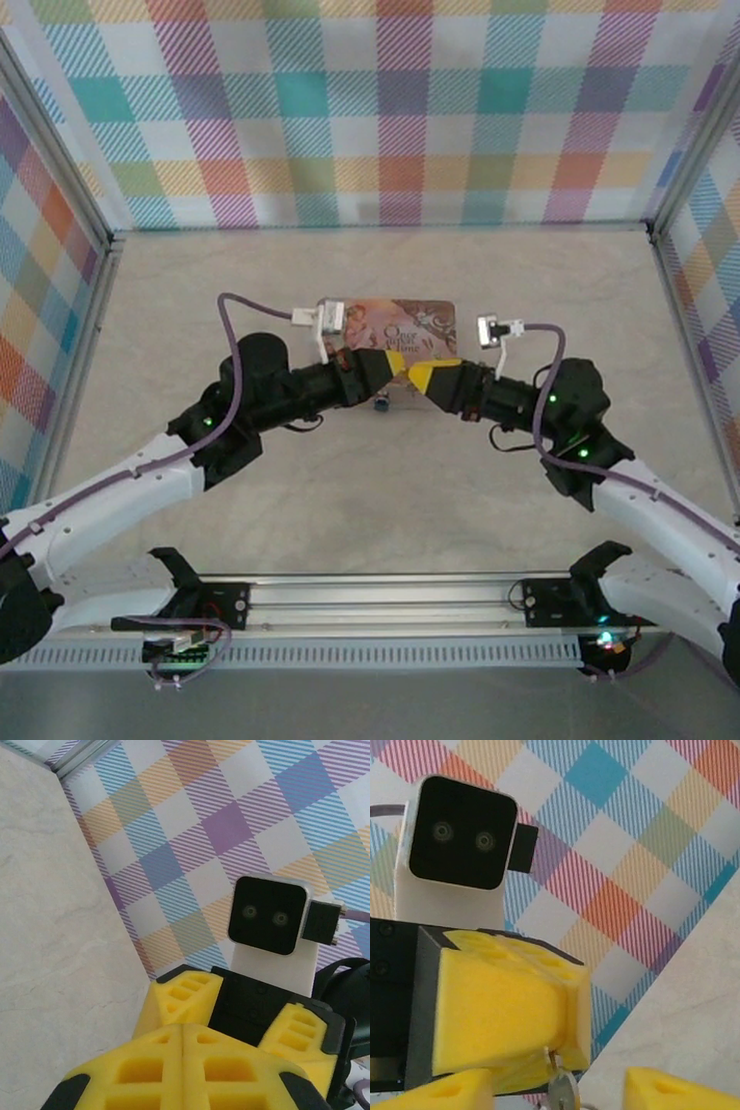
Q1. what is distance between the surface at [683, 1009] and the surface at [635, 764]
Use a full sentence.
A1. The distance from the surface at [683, 1009] to the surface at [635, 764] is 0.446 m.

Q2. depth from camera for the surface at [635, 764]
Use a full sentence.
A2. The estimated depth of the surface at [635, 764] from the camera is 0.750 m.

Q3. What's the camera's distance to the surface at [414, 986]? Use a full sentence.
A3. The surface at [414, 986] appears at a camera distance of 0.154 m.

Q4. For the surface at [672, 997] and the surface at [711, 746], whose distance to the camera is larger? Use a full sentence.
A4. Out of the surface at [672, 997] and the surface at [711, 746], the one further from the camera is the surface at [711, 746].

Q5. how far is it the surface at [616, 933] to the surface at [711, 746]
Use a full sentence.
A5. The direct distance between the surface at [616, 933] and the surface at [711, 746] works out to 0.391 m.

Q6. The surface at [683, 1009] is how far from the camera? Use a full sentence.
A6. The surface at [683, 1009] has a depth from the camera of 0.596 m.

